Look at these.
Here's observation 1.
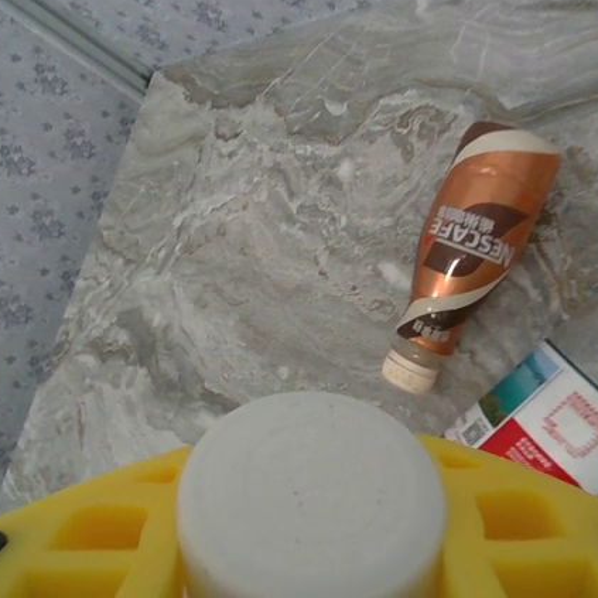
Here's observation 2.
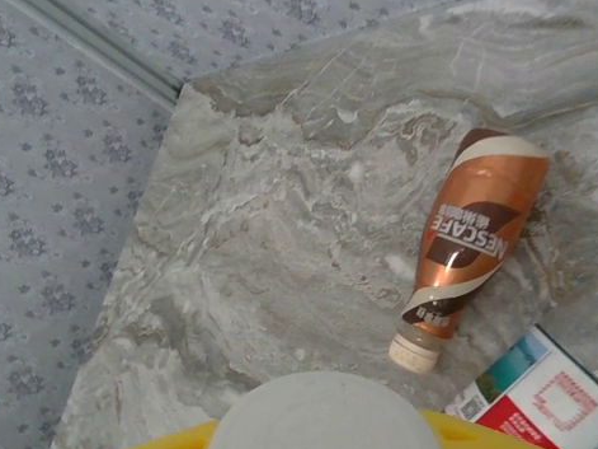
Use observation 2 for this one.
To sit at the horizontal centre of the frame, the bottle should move left.
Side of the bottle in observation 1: right.
